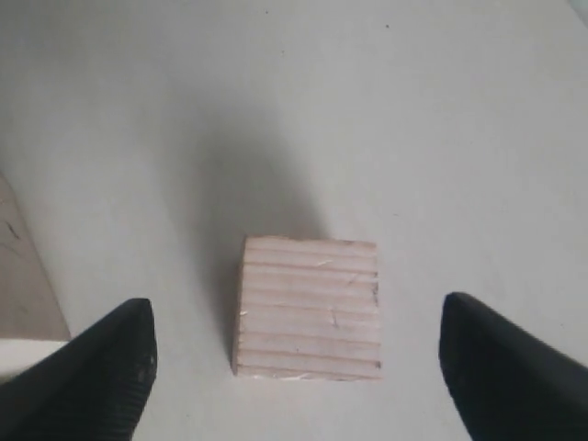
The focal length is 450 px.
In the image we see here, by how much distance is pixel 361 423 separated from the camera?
198 millimetres

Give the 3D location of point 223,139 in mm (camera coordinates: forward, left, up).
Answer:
(228, 35, 32)

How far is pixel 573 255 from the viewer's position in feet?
0.789

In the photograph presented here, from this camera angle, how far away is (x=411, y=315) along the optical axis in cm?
21.6

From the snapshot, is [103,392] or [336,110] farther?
[336,110]

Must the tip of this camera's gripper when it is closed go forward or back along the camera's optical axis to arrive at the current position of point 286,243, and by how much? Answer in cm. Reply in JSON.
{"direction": "forward", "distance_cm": 4.6}

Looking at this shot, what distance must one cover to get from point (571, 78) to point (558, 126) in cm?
3.8

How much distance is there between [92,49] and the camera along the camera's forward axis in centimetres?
23.1

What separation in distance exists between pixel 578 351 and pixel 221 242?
0.182 metres

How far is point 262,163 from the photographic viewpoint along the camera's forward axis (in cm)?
22.7

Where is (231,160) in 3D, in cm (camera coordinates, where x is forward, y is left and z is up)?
(22.5, 3.1, 2.1)

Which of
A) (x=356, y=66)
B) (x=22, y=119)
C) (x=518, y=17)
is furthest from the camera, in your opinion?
(x=518, y=17)

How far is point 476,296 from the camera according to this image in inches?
8.84

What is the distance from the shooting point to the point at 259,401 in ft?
0.638

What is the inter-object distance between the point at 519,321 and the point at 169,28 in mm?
232

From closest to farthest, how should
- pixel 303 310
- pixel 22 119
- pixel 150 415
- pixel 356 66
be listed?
1. pixel 303 310
2. pixel 150 415
3. pixel 22 119
4. pixel 356 66

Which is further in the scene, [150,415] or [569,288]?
[569,288]

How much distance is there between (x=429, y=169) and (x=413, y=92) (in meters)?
0.046

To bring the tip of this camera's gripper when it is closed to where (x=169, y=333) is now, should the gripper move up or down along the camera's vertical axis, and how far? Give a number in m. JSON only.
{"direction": "down", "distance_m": 0.023}

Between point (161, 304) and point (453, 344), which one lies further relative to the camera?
point (161, 304)

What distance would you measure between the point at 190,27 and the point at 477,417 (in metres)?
0.223

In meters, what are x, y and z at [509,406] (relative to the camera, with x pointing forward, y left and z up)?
(0.087, -0.041, -0.039)

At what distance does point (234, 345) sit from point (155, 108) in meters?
0.125

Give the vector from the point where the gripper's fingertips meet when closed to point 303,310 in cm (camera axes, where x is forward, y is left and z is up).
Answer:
(4.0, -0.2, -0.4)

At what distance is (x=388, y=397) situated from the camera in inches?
7.99

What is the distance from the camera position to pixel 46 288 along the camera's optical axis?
0.187m

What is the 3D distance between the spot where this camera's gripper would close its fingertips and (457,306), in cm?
4.1
